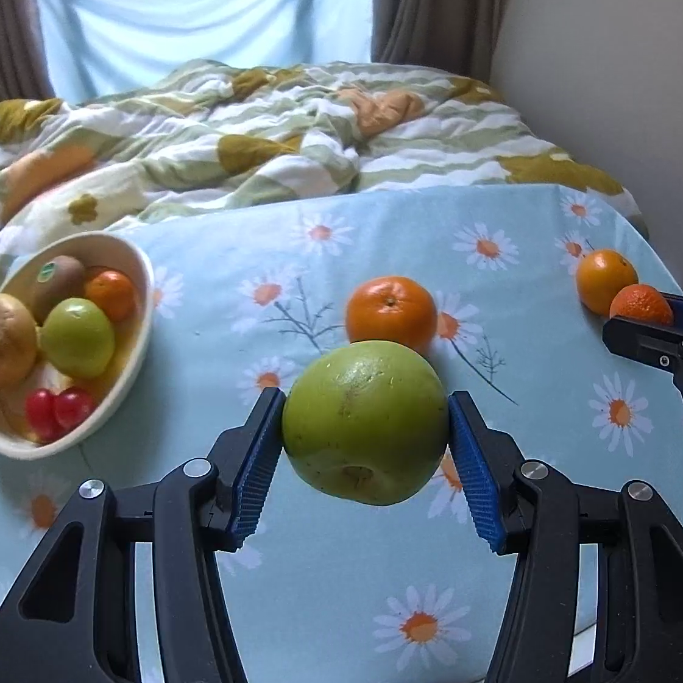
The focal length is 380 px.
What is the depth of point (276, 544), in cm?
17.1
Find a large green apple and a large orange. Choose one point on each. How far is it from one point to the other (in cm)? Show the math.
Large green apple: at (364, 417), depth ≈ 9.3 cm
Large orange: at (392, 306), depth ≈ 22.0 cm
Difference in the image plane ≈ 3.0 cm
Depth difference = 22.0 - 9.3 = 12.7 cm
Straight-line distance = √(difference in the image plane² + depth difference²) = √(3.0² + 12.7²) = 13.0 cm
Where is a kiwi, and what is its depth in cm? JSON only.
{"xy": [60, 279], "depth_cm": 22.3}
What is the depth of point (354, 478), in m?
0.099
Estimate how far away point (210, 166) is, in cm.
64.2
